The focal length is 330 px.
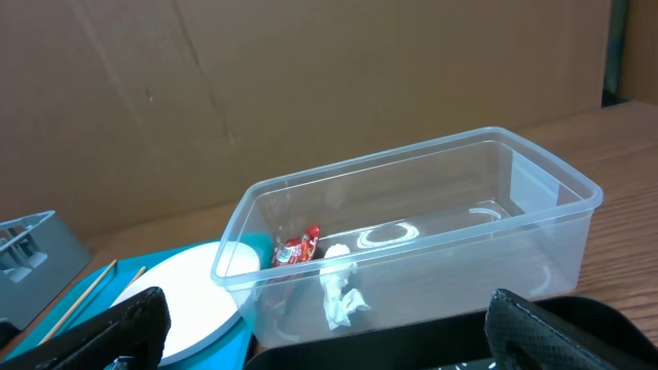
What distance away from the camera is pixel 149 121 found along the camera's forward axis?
0.578 metres

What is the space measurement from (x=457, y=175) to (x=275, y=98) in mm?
323

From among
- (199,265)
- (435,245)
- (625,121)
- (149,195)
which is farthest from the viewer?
(149,195)

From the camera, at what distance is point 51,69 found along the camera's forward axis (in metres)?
0.536

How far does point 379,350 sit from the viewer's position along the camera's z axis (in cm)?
25.5

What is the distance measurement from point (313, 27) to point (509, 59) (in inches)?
13.09

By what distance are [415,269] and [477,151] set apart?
21.0cm

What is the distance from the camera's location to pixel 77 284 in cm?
48.1

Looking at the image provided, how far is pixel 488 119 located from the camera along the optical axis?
59.9cm

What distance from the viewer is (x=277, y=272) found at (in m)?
0.262

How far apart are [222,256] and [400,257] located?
0.157 metres

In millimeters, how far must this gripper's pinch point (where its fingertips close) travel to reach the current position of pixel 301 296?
193

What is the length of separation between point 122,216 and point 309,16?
518 mm

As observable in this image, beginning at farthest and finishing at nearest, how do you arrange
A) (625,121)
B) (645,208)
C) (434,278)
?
(625,121)
(645,208)
(434,278)

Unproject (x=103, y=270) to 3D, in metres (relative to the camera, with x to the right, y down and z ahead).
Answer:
(-0.337, 0.132, 0.499)

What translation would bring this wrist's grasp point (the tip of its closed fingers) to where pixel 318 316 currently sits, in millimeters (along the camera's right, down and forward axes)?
(-7, 81, 196)

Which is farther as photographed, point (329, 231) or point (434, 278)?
point (329, 231)

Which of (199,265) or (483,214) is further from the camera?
(199,265)

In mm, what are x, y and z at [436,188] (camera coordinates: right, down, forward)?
(141, 6, 424)

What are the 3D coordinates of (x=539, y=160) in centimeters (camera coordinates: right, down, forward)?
(20.3, -2.2, 31.5)

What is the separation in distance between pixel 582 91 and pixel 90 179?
2.986 feet

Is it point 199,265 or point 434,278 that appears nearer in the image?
point 434,278

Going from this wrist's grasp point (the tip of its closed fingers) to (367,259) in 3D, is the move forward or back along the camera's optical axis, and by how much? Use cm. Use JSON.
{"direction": "forward", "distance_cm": 16.0}

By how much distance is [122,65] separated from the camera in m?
0.537

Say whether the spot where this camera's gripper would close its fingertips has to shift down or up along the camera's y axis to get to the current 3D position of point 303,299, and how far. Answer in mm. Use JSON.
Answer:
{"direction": "down", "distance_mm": 63}

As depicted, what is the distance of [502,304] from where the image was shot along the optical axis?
8.7 cm

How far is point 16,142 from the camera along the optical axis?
0.588 m
